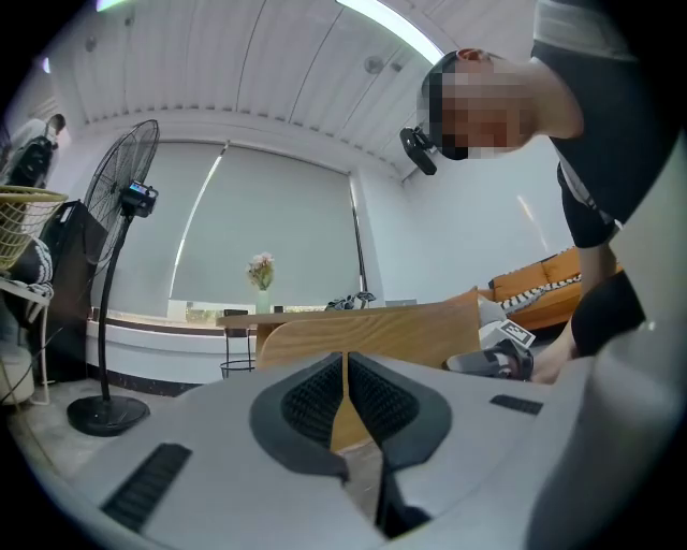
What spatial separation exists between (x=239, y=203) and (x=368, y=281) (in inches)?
59.40

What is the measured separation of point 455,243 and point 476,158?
3.911 ft

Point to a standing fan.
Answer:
[123,184]

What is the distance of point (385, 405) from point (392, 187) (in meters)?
2.780

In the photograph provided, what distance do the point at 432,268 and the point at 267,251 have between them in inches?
80.28

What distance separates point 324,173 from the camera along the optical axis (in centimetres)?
200.4

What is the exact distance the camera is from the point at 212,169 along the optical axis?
4.103 ft

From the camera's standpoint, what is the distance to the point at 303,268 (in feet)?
4.759

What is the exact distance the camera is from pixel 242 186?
4.509 ft

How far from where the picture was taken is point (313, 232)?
5.331 ft

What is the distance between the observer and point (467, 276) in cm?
166.5

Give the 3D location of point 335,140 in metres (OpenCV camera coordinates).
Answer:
(-0.107, -1.901, 1.920)

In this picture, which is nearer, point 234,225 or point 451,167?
point 234,225

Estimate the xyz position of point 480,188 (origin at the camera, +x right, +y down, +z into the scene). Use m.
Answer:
(1.683, -1.047, 1.498)

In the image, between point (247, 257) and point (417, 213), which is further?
point (417, 213)

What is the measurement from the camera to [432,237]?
2.118 metres

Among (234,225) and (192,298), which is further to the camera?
(234,225)

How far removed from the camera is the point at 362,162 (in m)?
2.120
